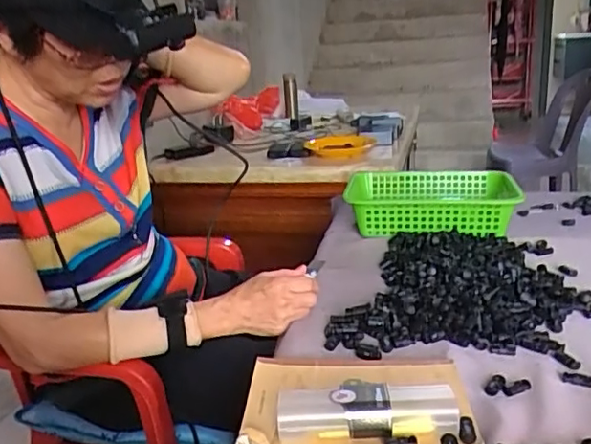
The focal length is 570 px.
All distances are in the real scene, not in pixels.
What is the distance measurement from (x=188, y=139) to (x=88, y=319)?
1505 mm

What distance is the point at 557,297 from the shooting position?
73.0cm

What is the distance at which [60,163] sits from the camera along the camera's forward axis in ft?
2.489

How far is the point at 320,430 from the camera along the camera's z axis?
489 millimetres

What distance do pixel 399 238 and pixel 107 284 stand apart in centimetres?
46.3

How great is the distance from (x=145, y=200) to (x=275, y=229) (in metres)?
1.013

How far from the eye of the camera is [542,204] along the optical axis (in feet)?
3.624

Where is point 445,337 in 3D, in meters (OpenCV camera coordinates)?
(0.173, 0.133, 0.659)

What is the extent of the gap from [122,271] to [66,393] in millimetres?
200

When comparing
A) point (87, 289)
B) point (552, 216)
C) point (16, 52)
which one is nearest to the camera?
point (16, 52)

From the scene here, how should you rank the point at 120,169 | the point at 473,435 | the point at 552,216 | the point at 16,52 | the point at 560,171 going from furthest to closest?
the point at 560,171 > the point at 552,216 > the point at 120,169 > the point at 16,52 > the point at 473,435

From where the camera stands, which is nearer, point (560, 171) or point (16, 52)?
point (16, 52)

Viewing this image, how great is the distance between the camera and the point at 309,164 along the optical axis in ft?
5.812

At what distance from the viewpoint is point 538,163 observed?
87.34 inches

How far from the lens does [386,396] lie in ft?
1.605

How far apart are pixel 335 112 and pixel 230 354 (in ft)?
5.491

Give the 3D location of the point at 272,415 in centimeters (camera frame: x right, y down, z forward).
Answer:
(-2.2, 18.5, 54.7)

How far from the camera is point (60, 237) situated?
0.715 m

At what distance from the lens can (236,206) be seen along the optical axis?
5.905 ft

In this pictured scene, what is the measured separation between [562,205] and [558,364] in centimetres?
58.8

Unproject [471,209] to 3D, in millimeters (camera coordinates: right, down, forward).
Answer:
(286, -21, 926)

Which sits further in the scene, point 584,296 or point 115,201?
point 115,201

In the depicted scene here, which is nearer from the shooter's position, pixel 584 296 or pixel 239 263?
pixel 584 296
